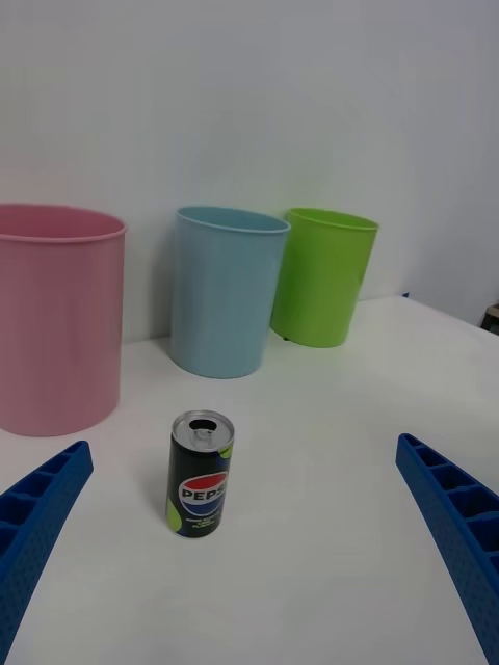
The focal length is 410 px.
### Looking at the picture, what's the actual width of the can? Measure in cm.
4.8 centimeters

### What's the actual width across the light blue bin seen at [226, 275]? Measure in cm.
14.2 centimeters

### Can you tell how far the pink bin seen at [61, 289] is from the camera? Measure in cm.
38.0 centimeters

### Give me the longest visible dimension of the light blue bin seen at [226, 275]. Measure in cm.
26.6 centimeters

